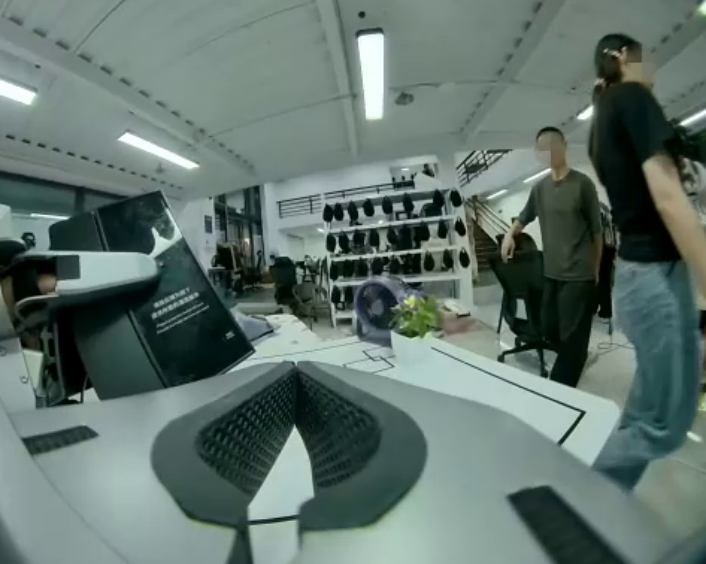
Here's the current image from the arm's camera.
Estimate how far from the lens the black box @ (150, 309) is.

0.14 m

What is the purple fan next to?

The purple fan is next to a potted plant with yellow flowers.

how far away is point (457, 136) from the camera in this shot

3.35 m

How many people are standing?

Two people

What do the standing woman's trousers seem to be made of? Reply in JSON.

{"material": "denim"}

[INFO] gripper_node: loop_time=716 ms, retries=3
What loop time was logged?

716 ms

For this photo, is point (141, 312) or point (261, 179) closer to the camera?

Point (141, 312)

farther from camera: point (115, 173) or point (245, 52)?

Point (115, 173)

